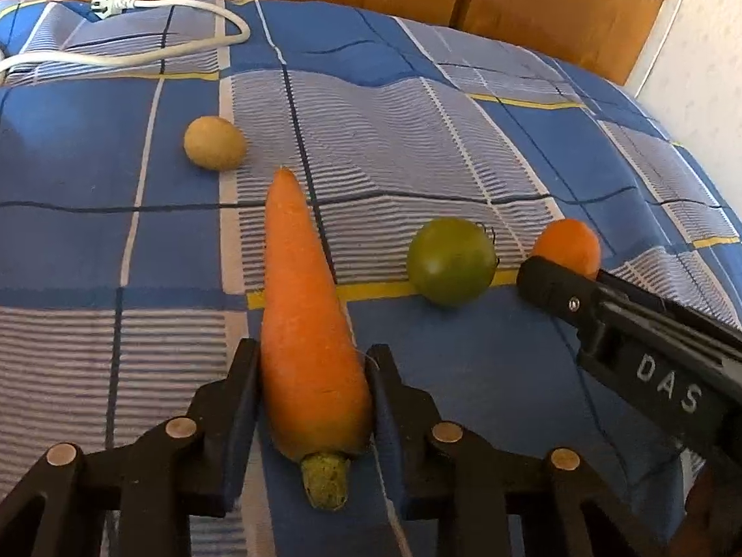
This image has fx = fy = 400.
Going straight from the small potato at (214, 142) to the checked bedspread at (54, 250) covers 0.08m.
Along the camera's viewing axis, the small potato is 0.17m out.
distance from the green tomato at (453, 261) to the carrot at (306, 316) is roughly 0.05m
For the carrot, the width is 0.03m.
